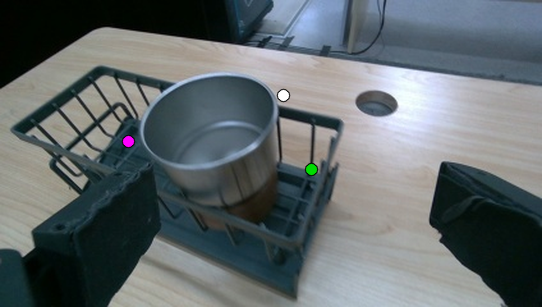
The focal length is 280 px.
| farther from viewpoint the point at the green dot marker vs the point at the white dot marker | The point at the white dot marker. |
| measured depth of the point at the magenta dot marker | 0.279 m. |
